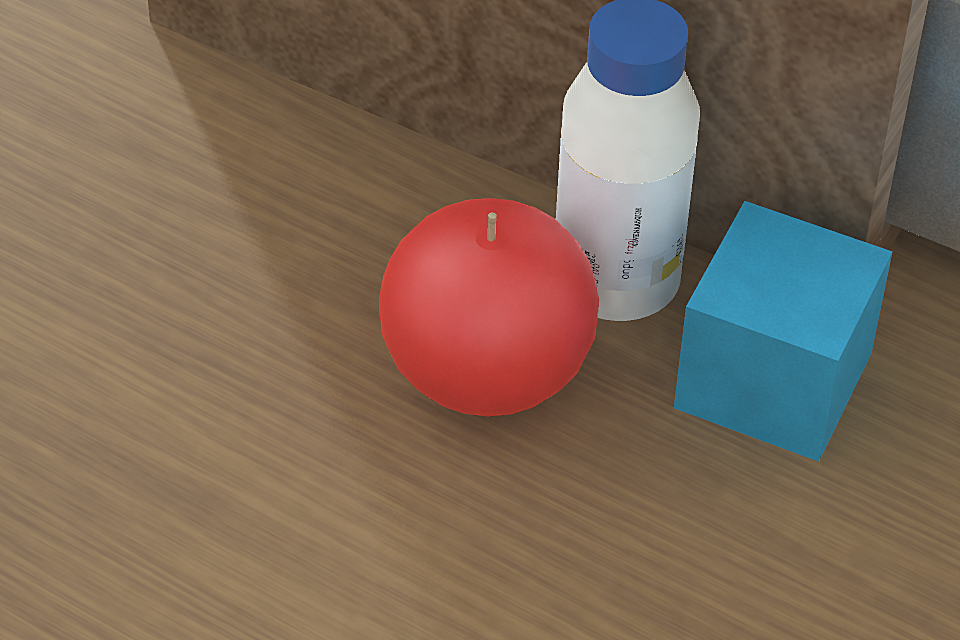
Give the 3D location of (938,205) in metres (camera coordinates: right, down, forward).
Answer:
(0.149, -0.037, 0.863)

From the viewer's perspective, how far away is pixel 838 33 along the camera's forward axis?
0.796 meters

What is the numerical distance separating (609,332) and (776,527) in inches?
3.64

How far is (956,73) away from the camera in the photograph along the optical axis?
2.693 ft

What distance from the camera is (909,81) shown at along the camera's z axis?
32.05 inches

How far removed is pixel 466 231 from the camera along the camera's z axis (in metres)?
0.812

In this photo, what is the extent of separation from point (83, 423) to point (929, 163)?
11.14 inches

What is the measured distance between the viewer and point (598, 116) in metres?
0.812

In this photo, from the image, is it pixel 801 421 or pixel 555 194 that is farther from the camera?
pixel 555 194

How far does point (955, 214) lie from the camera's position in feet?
2.829

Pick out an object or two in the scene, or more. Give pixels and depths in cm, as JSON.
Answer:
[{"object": "bottle", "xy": [630, 156], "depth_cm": 81.4}]

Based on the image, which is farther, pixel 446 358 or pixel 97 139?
pixel 97 139

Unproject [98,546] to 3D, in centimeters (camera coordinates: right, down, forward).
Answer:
(-11.6, 6.9, 80.8)

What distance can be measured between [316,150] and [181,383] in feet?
0.369

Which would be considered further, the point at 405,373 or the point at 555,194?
the point at 555,194

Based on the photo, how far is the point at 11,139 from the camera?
0.921 metres

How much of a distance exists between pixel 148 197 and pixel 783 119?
221 mm

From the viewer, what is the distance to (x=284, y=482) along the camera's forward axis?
2.710 ft
